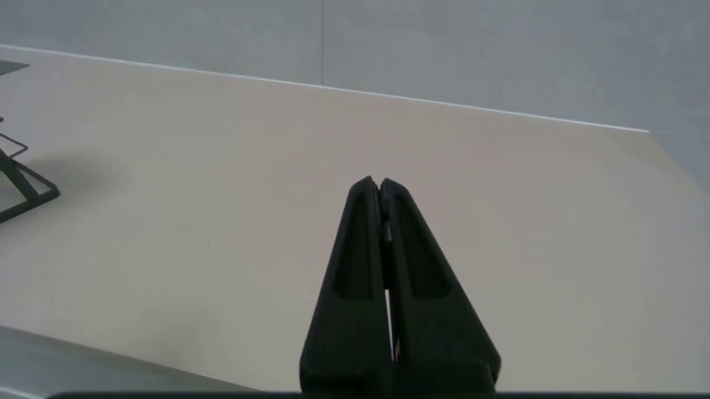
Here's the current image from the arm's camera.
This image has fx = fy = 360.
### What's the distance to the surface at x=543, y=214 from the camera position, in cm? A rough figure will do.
The depth is 44 cm.

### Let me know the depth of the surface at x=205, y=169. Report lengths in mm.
About 476 mm from the camera.

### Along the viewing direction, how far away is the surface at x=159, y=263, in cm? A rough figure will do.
It's 37 cm away.

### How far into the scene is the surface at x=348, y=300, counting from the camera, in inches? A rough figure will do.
3 in, roughly.

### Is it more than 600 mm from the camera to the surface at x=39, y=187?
No

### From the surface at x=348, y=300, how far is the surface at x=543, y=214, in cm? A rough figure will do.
Straight line: 43 cm.

